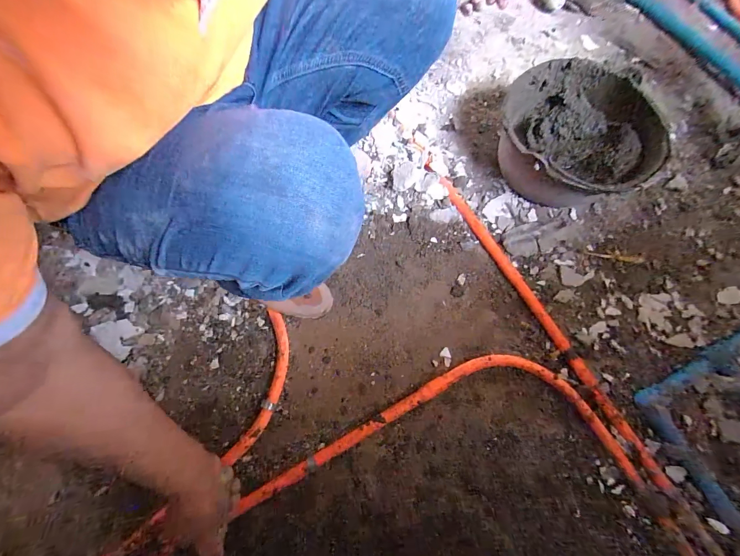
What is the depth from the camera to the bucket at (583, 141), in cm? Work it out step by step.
Edge pixels: (498, 135), (672, 135)
Physical size across the line of sight ≈ 34.9 cm
Apparent size = 672 − 498 = 174 px
Focal length ≈ 330 px
Depth = focal length × physical size ÷ apparent size = 330 × 34.9 ÷ 174 = 66.2 cm
